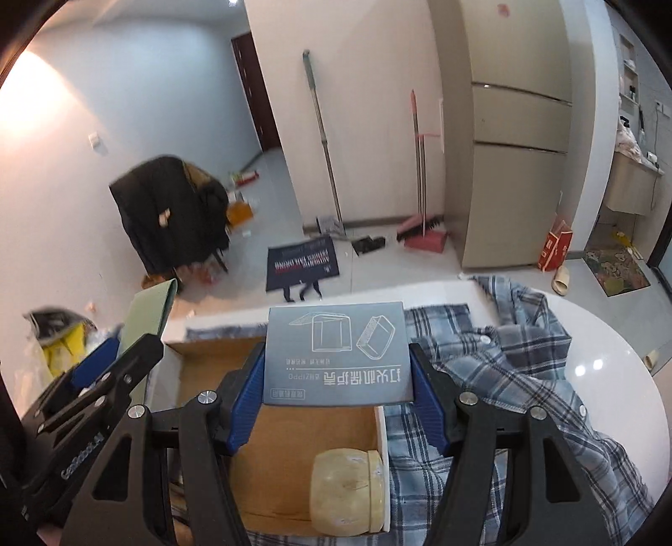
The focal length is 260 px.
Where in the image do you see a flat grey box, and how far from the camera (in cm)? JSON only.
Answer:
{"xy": [336, 353], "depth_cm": 10.5}

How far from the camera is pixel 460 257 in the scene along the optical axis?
49.36 inches

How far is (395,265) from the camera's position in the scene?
1.40 meters

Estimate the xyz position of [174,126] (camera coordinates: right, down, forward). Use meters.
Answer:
(-1.561, -1.493, 1.814)

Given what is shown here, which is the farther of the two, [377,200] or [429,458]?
[377,200]

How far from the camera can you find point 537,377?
18.0 centimetres

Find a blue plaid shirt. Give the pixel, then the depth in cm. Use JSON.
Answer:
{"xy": [504, 378], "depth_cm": 18.5}

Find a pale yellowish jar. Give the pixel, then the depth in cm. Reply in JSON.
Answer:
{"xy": [349, 492], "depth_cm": 11.8}

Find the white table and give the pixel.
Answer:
[630,378]

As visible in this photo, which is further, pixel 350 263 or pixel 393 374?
pixel 350 263

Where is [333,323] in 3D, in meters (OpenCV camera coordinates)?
(-0.001, 0.019, 0.113)

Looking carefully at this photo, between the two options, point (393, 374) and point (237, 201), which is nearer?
point (393, 374)

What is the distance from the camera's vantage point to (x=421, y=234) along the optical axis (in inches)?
56.09

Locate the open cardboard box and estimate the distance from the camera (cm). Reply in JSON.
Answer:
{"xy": [290, 458], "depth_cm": 19.3}

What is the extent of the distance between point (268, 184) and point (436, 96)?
6.835 ft

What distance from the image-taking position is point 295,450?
0.20 meters

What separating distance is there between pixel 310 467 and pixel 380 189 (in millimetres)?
1503

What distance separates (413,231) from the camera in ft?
4.68

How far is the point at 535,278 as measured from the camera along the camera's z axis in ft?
3.70

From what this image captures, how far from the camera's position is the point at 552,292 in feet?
3.40

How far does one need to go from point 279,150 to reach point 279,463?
4263 mm

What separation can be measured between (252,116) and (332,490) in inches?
175.56
